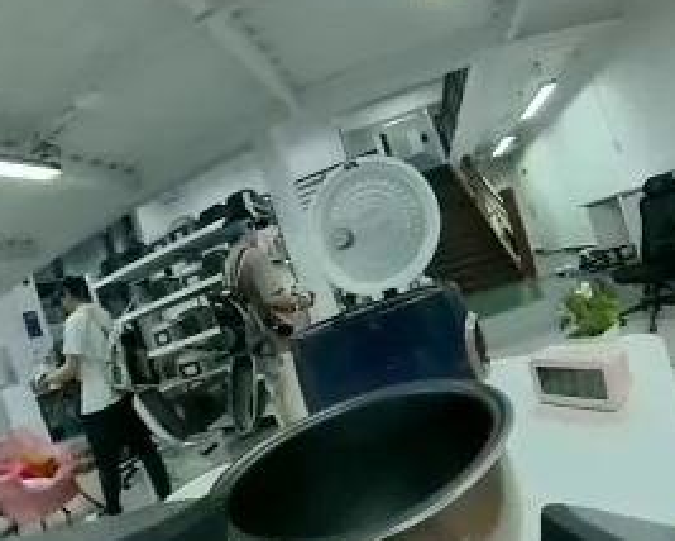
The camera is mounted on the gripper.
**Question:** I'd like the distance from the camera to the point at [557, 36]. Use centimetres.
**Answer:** 306.2 centimetres.

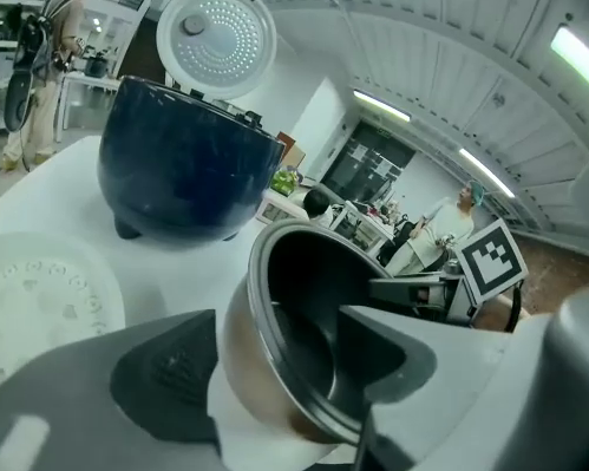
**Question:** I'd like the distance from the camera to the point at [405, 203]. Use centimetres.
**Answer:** 448.3 centimetres.

